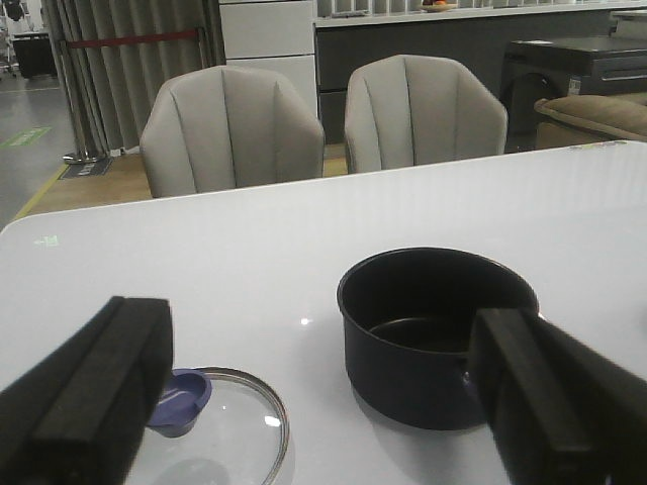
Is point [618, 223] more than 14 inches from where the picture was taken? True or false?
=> True
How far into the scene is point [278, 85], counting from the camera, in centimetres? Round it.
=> 140 centimetres
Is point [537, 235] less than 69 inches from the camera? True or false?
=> True
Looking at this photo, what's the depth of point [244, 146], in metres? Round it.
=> 1.42 metres
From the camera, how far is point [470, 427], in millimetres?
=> 402 millimetres
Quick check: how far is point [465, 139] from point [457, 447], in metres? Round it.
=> 1.18 metres
